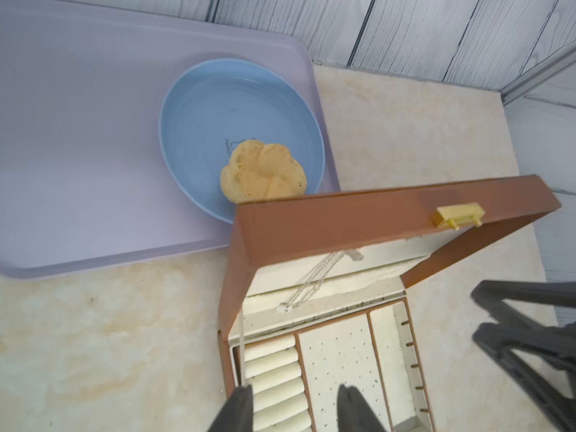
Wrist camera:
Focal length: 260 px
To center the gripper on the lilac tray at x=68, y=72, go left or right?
Left.
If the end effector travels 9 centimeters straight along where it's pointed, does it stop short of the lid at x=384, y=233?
no
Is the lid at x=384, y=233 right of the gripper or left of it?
Hmm, right.
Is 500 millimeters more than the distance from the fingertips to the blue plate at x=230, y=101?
yes
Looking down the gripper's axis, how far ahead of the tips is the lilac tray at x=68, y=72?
258 millimeters forward.
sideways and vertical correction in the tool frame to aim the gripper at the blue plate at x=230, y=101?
Move the gripper 71 millimeters left and 89 millimeters up.
